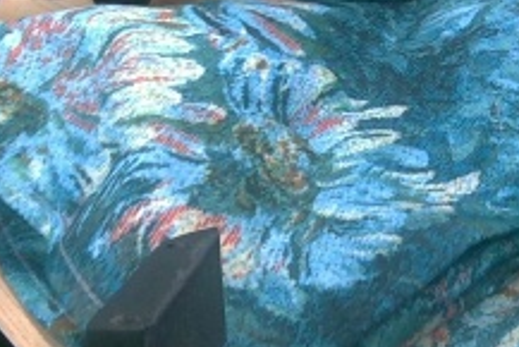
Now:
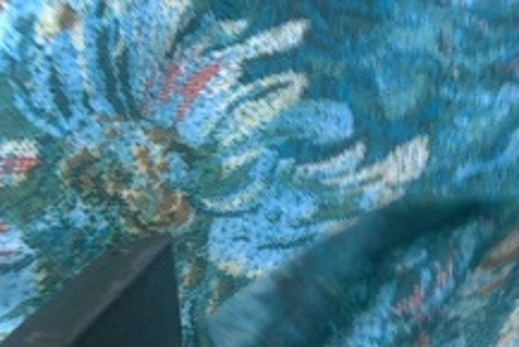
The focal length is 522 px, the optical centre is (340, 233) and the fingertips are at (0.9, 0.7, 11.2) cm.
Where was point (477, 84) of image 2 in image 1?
[515, 135]
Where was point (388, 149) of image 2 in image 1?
[451, 177]
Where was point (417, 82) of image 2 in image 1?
[475, 136]
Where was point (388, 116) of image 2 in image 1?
[454, 159]
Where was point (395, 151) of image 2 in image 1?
[456, 179]
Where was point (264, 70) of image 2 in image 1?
[372, 126]
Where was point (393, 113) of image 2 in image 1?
[457, 158]
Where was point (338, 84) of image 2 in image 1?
[422, 140]
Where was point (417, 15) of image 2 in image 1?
[479, 96]
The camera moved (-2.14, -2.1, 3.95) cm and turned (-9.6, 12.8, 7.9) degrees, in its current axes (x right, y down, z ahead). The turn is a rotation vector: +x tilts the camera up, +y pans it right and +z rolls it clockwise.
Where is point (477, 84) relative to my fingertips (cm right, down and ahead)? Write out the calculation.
In image 1: (515, 135)
Lens distortion: small
Corrected for the turn = (515, 135) rotated by (9.6, -12.8, -7.9) degrees = (377, 32)
Parallax in x = 377 - 477 = -100 px
Pixels from centre = 377 - 340 = 37 px
Depth = (focal length * move right - pixels from centre * move ahead) / parallax = (522 * (-2.14) - 37 * 3.95) / (-100) = (-1117.08 - 146.15) / (-100) = -1263.23 / (-100) = 12.6 cm
Right of the camera = (x - centre x) * depth / focal length = (477 - 340) * 12.6 / 522 = 3.3 cm
Down from the camera = (y - centre y) * depth / focal length = (84 - 233) * 12.6 / 522 = -3.6 cm
Offset = (right, down, depth) - fingertips = (3.3, -3.6, 12.6) - (0.9, 0.7, 11.2) = (2.4, -4.3, 1.4) cm
Would closing now pinch that exact spot? no
